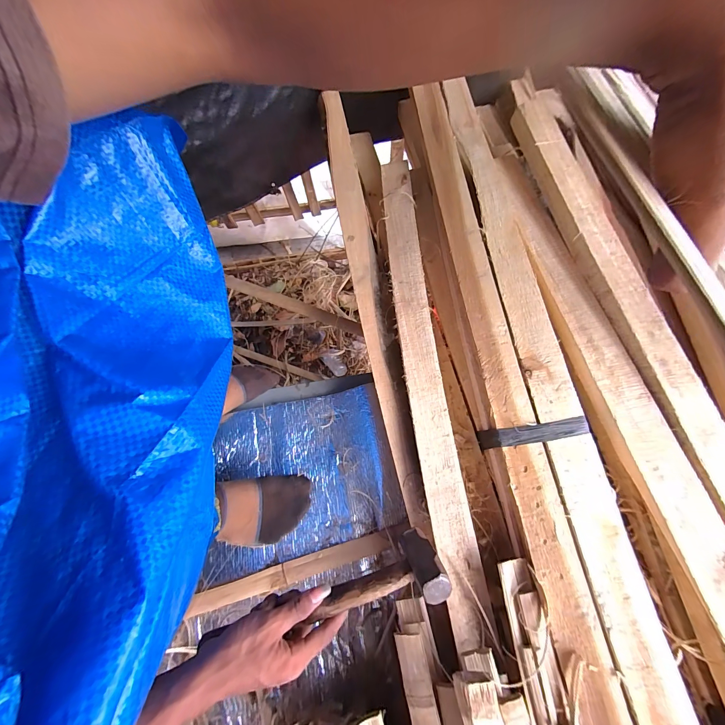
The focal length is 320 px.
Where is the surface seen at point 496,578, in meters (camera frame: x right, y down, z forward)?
(0.163, 0.263, 0.388)

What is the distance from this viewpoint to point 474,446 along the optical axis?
17.59 inches

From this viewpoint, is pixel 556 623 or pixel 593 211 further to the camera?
pixel 593 211

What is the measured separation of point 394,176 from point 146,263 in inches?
17.52

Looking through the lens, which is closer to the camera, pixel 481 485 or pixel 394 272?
pixel 481 485

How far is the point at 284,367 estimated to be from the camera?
1.038 meters

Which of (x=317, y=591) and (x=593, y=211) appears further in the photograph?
(x=593, y=211)

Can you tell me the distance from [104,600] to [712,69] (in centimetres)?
32.7

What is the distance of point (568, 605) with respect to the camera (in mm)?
334

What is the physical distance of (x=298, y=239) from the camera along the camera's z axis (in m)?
1.413

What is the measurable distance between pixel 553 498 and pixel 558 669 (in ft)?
0.528

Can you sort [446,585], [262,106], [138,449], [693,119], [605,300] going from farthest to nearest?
1. [262,106]
2. [605,300]
3. [446,585]
4. [138,449]
5. [693,119]

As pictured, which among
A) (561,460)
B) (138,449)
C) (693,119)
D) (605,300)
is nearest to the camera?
(693,119)

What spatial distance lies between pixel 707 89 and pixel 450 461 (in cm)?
37.6

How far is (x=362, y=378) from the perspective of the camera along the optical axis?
1.907 feet

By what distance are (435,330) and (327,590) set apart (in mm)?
372

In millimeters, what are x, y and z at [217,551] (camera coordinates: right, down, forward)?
(-221, 288, 488)

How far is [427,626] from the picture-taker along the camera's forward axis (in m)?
0.364

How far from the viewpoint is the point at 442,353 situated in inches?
19.58

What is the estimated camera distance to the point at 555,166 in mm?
461

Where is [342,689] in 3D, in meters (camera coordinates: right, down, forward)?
(-0.027, 0.440, 0.429)

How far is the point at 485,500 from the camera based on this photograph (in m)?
0.418

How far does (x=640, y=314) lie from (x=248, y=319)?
39.50 inches
